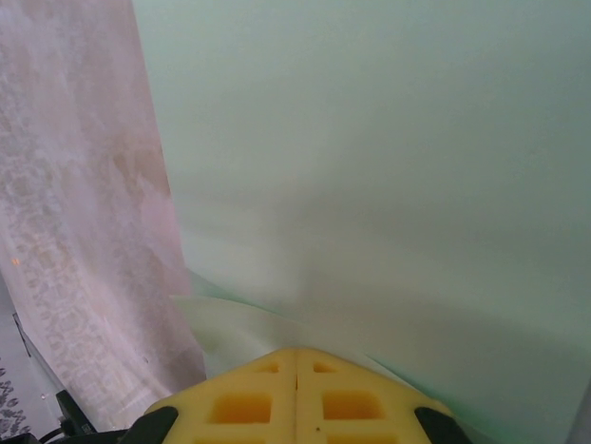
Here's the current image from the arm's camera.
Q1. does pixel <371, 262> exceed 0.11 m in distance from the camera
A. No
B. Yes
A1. A. No

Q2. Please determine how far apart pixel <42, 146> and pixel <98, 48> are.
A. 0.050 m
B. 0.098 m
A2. B. 0.098 m

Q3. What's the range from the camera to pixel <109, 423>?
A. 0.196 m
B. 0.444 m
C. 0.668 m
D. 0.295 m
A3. D. 0.295 m

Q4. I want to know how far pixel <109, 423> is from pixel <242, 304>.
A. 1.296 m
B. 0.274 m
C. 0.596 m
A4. B. 0.274 m

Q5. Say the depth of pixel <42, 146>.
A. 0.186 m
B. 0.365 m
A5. A. 0.186 m

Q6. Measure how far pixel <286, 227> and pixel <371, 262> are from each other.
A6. 0.021 m

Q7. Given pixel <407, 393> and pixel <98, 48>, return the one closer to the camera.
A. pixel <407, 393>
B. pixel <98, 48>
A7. A. pixel <407, 393>

